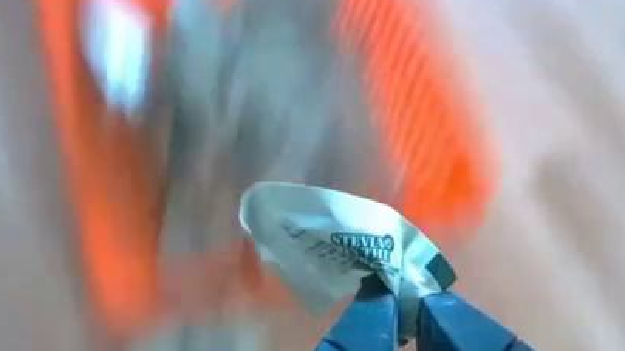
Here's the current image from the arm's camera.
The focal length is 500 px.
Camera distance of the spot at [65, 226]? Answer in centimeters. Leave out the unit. 19.2
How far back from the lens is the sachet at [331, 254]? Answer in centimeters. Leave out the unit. 10.2
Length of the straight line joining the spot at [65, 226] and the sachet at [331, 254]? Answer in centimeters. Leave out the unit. 13.0
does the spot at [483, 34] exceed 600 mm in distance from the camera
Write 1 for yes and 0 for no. 0
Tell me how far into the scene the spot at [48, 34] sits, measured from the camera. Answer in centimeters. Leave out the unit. 21.9
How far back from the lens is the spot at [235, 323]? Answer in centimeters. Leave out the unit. 18.1
